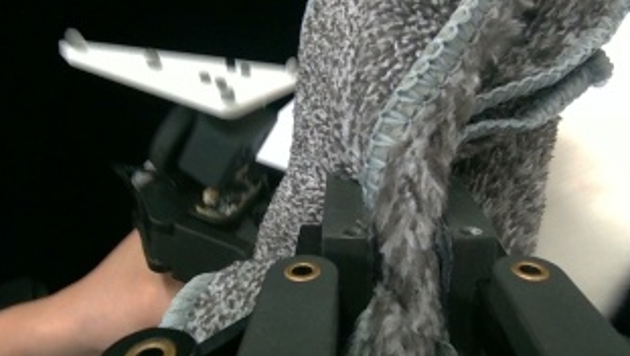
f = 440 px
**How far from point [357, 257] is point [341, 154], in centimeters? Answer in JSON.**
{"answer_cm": 3.4}

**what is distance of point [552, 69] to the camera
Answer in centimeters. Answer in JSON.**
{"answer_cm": 9.4}

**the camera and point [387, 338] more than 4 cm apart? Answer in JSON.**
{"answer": true}

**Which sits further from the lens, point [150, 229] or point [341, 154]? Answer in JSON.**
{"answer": "point [150, 229]"}

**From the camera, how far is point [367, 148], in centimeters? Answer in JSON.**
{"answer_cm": 8.6}

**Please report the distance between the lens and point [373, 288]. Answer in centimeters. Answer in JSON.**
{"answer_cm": 7.9}

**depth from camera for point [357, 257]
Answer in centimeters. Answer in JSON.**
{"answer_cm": 7.7}

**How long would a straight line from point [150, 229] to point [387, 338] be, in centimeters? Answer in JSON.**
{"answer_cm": 13.9}

